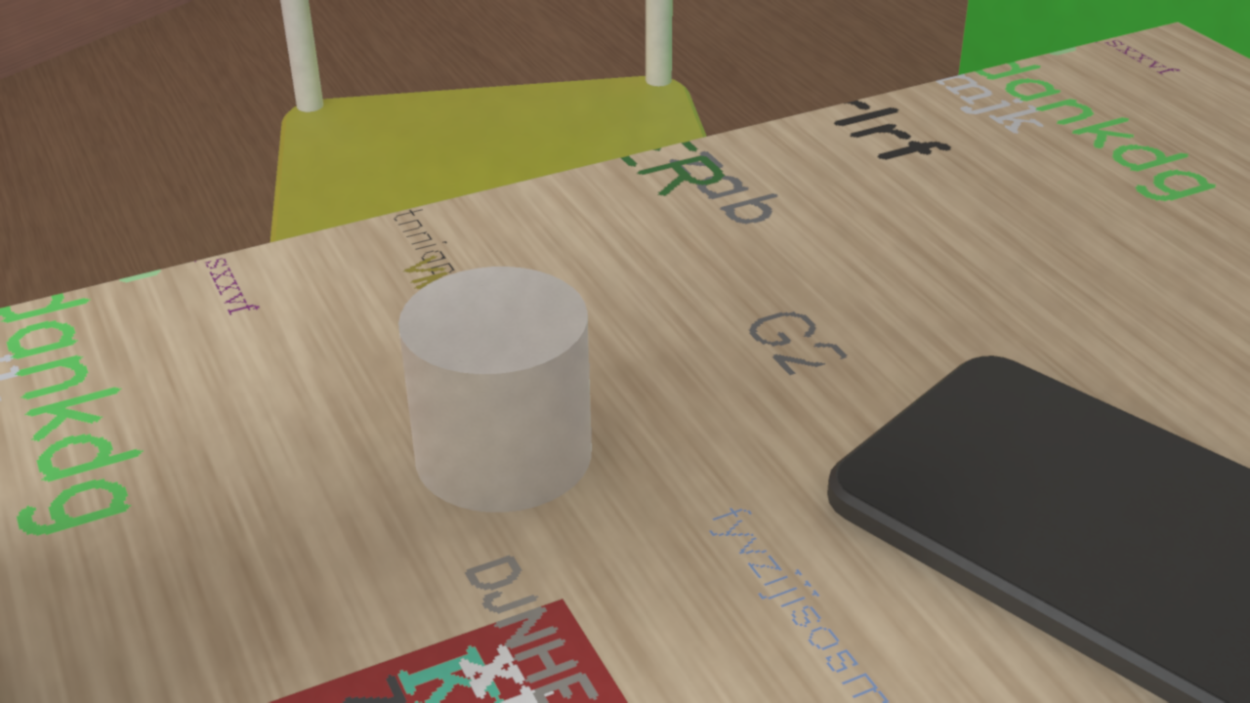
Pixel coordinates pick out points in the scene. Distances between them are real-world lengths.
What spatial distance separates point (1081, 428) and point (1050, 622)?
0.066m

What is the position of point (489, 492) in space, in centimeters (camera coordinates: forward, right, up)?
(35.3, -3.2, -3.4)

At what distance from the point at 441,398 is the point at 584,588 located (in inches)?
2.13

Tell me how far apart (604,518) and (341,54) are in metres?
2.558

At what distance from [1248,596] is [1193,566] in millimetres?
13

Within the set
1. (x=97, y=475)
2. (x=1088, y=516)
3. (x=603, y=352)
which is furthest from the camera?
(x=603, y=352)

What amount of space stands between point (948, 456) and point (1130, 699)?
0.244 ft

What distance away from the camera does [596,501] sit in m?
0.360

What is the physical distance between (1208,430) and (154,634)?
26.2 cm

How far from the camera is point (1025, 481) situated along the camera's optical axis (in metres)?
0.352

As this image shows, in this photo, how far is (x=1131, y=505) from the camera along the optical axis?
1.131ft

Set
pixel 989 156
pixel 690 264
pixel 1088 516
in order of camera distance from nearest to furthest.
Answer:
pixel 1088 516 < pixel 690 264 < pixel 989 156

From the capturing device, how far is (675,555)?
345mm

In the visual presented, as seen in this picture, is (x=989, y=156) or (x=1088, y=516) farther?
(x=989, y=156)

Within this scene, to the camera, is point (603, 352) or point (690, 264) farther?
point (690, 264)

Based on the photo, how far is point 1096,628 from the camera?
31.4 cm

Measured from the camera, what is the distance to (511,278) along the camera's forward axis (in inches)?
14.33

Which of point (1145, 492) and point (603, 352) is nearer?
point (1145, 492)

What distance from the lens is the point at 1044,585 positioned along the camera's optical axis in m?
0.324

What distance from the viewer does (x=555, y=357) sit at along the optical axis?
0.337 metres

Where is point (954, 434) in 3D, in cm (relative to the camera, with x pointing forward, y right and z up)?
(36.6, 8.2, -2.0)

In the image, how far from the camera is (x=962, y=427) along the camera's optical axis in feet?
1.209

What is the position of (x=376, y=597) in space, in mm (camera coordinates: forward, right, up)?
(335, -56, -55)
